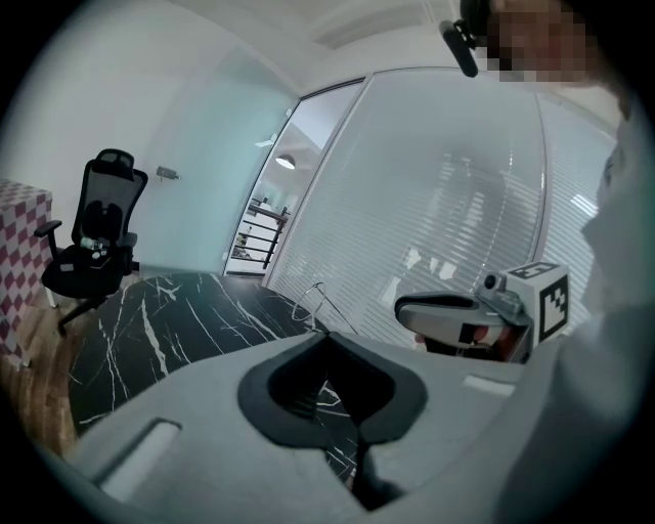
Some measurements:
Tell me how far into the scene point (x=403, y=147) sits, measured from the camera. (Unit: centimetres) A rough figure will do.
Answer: 60 centimetres, roughly.
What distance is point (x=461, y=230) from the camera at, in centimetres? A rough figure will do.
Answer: 46 centimetres or so.
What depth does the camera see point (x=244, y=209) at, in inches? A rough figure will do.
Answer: Close to 61 inches.
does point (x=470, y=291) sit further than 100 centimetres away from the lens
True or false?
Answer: false
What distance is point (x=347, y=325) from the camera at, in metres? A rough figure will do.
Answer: I'd say 0.66 metres.
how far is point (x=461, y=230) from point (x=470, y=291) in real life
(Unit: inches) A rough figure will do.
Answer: Roughly 9 inches in a straight line.
